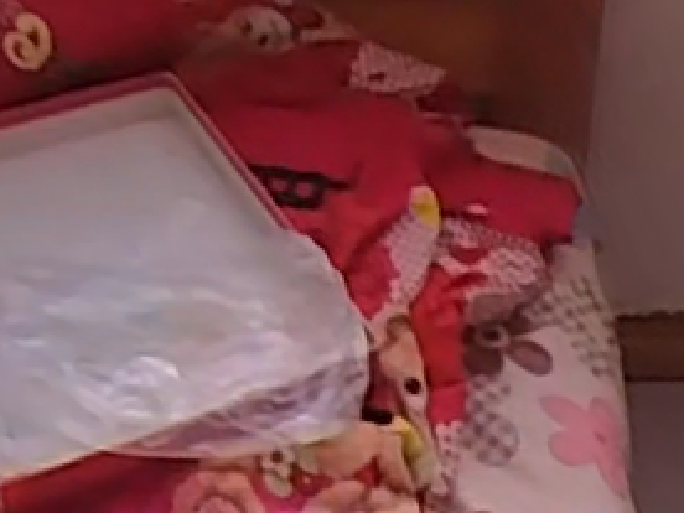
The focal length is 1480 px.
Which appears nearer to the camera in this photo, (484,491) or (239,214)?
(484,491)

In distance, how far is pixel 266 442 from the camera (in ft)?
2.81

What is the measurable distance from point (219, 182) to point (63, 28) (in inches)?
6.68

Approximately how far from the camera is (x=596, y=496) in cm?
95.1

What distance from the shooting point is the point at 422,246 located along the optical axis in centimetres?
101.6

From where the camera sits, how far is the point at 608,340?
1.10 meters

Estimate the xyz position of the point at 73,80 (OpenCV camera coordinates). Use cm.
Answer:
(-18.5, -12.2, 105.7)

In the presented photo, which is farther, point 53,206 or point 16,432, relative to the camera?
point 53,206

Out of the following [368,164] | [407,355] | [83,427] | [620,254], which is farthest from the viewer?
[620,254]

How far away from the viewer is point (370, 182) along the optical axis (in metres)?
1.08

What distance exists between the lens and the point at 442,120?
119.8 centimetres

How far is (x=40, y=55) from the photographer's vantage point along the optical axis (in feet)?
3.45

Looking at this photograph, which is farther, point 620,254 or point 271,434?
point 620,254

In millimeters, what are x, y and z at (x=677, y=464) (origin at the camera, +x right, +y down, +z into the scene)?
(348, 216, 1511)

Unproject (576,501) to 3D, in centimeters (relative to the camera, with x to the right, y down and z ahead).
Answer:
(15.0, 15.7, 93.9)

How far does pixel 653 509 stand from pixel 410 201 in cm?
59.3

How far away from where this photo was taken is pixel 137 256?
0.95 metres

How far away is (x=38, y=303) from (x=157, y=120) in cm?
20.2

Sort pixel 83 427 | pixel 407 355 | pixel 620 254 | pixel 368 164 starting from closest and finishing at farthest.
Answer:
pixel 83 427, pixel 407 355, pixel 368 164, pixel 620 254

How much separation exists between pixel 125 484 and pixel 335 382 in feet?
0.43

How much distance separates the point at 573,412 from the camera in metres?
1.01

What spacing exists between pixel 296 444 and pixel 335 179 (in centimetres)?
27.4

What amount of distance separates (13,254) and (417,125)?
0.35 metres
